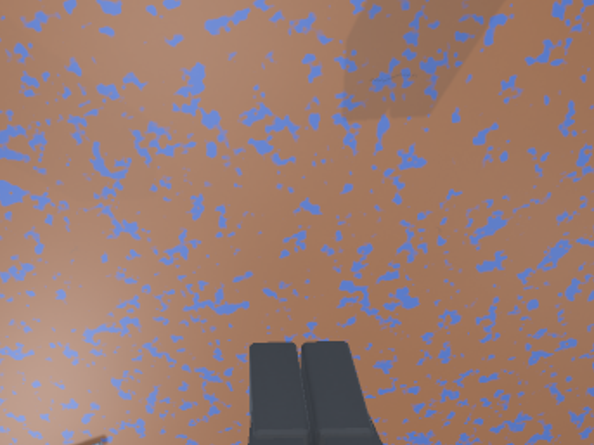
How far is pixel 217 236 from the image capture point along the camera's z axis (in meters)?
0.13

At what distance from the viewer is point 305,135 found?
122 mm

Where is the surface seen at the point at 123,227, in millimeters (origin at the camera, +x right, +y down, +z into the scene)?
(-38, 1, 126)

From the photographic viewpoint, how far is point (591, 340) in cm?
15.8

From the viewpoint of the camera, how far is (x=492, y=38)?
11.8cm

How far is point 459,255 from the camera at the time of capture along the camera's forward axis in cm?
14.0

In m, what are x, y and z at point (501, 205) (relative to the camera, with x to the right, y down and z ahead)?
(0.044, -0.004, 0.135)

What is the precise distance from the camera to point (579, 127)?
0.13m

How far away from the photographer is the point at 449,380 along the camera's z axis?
0.16 m

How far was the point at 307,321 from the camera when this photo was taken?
144 mm

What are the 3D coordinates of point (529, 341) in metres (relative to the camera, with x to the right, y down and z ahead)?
(0.058, 0.030, 0.155)

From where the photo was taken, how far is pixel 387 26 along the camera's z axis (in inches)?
4.49
